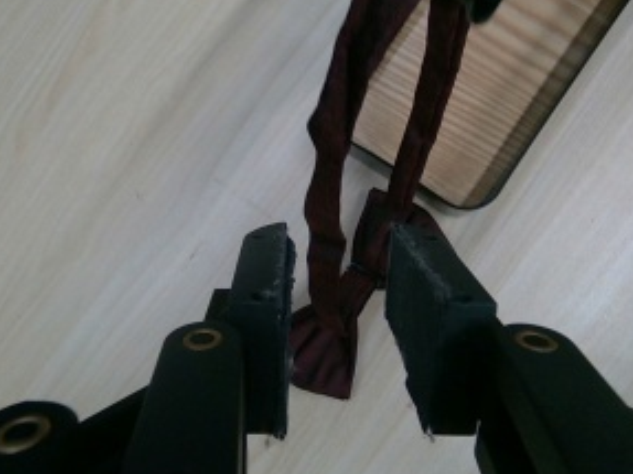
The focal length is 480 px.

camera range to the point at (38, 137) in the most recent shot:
30.6 cm
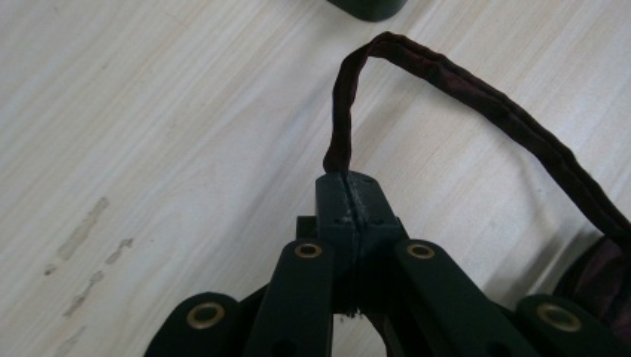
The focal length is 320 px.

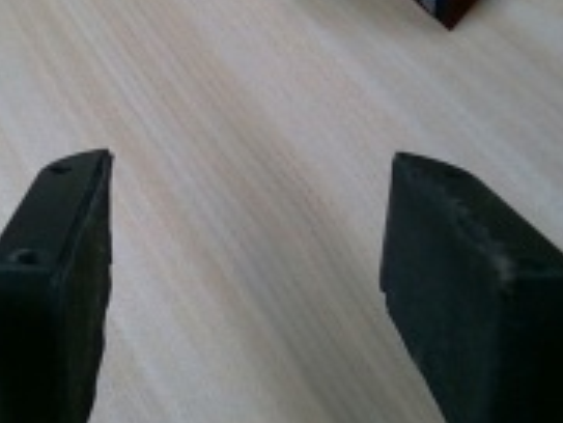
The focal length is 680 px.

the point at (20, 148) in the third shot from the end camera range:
30.6 cm
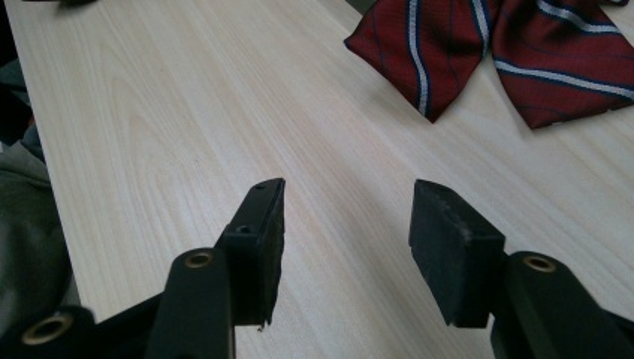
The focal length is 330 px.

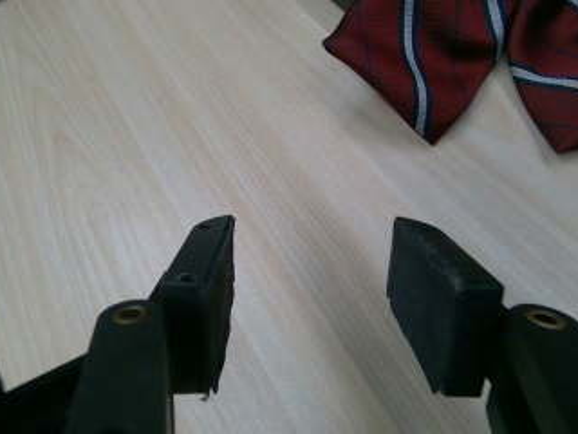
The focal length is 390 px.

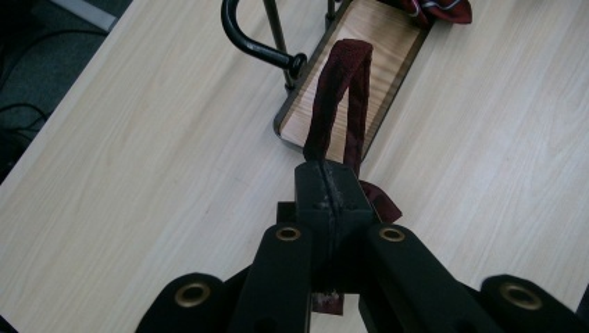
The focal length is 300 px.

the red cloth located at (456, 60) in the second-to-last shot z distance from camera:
16.1 cm
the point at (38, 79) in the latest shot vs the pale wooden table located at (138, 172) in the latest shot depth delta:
100.0 cm
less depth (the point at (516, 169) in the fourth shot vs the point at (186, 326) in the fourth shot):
the point at (186, 326) in the fourth shot
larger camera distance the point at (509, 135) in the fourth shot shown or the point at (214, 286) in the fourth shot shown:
the point at (509, 135) in the fourth shot shown
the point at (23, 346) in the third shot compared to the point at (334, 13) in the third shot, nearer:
the point at (23, 346) in the third shot
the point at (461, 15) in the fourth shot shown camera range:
16.0 cm
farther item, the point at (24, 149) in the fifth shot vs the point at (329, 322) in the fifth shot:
the point at (24, 149) in the fifth shot
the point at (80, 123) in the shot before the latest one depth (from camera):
20.6 cm
